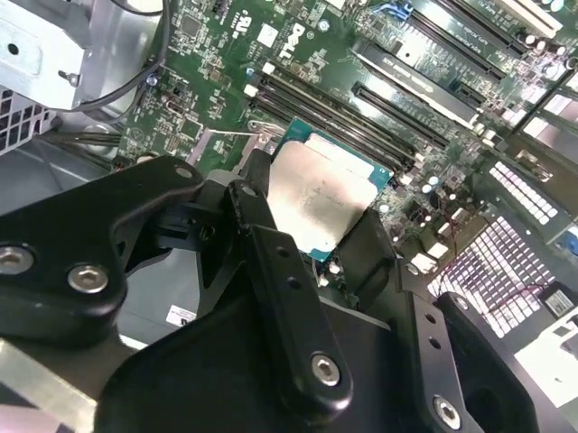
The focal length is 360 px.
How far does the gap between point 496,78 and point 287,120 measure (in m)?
0.162

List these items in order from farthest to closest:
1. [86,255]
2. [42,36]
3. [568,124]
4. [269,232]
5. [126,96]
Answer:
1. [126,96]
2. [568,124]
3. [42,36]
4. [269,232]
5. [86,255]

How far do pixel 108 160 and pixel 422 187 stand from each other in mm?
297

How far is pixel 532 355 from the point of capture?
0.214m

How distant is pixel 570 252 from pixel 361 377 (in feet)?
0.715

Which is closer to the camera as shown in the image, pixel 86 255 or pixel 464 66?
pixel 86 255

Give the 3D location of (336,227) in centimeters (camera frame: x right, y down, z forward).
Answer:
(2.0, 0.5, 15.0)

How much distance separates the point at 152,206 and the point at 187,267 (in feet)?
0.772

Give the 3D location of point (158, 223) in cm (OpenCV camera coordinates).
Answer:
(-3.6, 0.2, 9.9)

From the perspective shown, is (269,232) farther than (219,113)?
No

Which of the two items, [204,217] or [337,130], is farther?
[337,130]

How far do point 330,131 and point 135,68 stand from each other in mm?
171

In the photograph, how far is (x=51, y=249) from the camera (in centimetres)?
6.2

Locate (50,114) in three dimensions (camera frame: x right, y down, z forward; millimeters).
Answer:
(-207, -88, 308)

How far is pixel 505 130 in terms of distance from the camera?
0.293m

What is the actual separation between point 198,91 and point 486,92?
9.02 inches

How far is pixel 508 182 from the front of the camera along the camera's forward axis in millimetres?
273

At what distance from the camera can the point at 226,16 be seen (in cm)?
26.0

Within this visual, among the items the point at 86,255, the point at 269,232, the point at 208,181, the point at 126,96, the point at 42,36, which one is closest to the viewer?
the point at 86,255

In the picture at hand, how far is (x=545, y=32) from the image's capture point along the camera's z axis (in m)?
0.248

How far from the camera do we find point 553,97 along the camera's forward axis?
0.904 feet

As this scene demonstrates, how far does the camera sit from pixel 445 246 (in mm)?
326

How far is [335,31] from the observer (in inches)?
10.30
